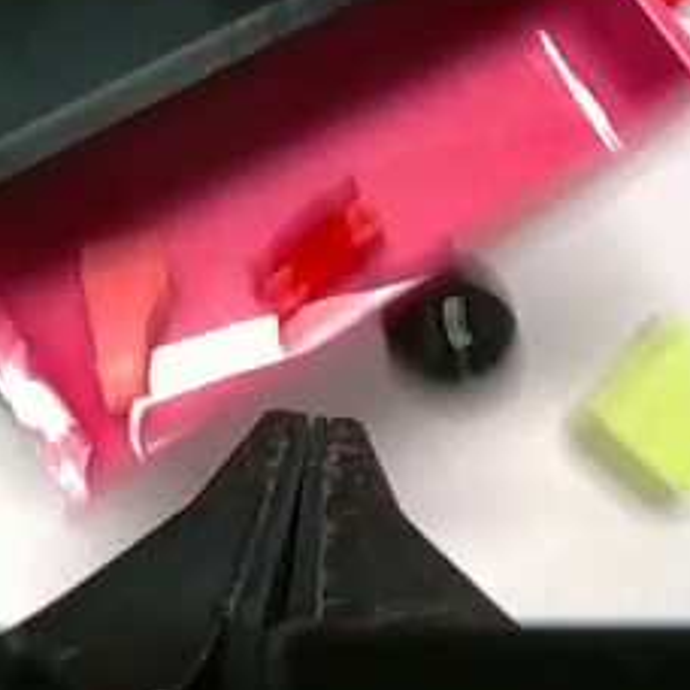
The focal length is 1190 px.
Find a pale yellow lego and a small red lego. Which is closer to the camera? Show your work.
Pale yellow lego: pixel (649, 425), depth: about 39.2 cm
Small red lego: pixel (337, 237), depth: about 26.6 cm
Compare the depths: 26.6 < 39.2
Answer: small red lego
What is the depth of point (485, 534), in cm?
10.1
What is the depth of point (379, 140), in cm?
29.4
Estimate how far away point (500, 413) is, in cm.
41.9
